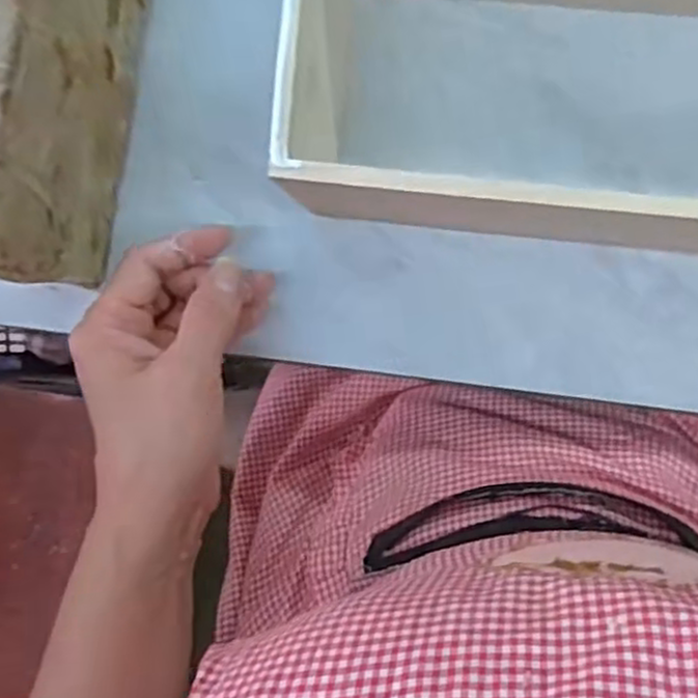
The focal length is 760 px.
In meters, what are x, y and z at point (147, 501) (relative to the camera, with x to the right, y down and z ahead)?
(-0.083, 0.066, 0.337)

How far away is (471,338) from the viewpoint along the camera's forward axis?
0.39 meters

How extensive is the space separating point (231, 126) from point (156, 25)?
0.204 feet

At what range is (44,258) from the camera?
0.38 m

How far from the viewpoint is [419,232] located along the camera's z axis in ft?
1.32

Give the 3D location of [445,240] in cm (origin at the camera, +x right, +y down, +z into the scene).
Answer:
(5.3, -5.6, 39.9)

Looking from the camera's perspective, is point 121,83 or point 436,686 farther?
point 121,83

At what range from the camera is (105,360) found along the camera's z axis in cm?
35.5

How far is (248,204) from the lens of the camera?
0.42 meters

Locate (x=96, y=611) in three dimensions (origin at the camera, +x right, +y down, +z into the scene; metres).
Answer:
(-0.103, 0.110, 0.329)

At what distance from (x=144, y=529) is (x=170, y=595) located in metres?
0.04

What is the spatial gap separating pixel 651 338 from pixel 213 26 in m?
0.28

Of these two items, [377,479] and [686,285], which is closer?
[686,285]

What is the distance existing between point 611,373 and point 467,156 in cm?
13.5

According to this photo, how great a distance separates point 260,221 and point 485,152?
4.91 inches

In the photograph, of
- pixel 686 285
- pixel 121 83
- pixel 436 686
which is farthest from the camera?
pixel 121 83

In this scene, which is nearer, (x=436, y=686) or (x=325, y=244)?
(x=436, y=686)

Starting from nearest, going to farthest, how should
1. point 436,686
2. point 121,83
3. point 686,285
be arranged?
point 436,686 → point 686,285 → point 121,83

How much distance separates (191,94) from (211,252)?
0.308 ft

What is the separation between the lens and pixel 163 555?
1.126 ft

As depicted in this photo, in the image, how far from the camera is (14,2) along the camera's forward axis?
333mm

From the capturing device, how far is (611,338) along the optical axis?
37.8 cm

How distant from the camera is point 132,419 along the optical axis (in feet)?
1.12
